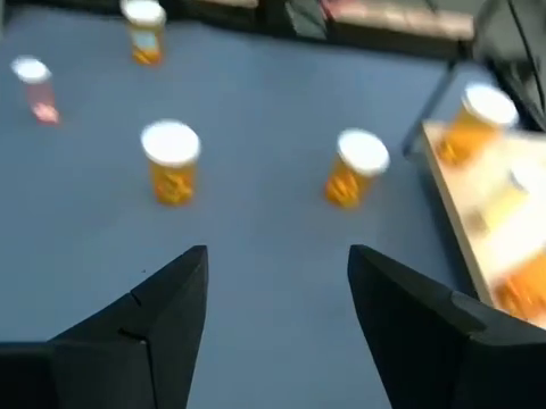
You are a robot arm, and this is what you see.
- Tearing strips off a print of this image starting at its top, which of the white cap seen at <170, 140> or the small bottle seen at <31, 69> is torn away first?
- the small bottle
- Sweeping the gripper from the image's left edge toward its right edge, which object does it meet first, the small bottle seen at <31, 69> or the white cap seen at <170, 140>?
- the small bottle
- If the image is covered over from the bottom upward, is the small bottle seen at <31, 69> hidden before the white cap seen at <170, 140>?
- no
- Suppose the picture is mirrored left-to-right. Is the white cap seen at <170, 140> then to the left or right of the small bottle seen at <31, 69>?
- left
